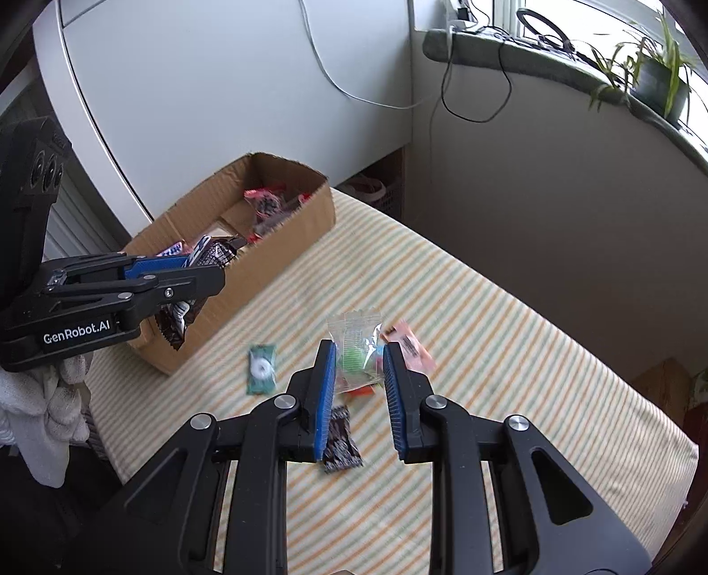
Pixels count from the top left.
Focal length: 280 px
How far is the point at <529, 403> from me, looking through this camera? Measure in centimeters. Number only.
18.0

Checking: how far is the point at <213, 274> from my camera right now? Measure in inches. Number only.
5.7

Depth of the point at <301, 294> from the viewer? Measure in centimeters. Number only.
26.5

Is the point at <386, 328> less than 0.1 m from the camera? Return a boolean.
false

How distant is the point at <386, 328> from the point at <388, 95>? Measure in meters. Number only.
0.530

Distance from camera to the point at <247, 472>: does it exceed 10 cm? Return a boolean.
false

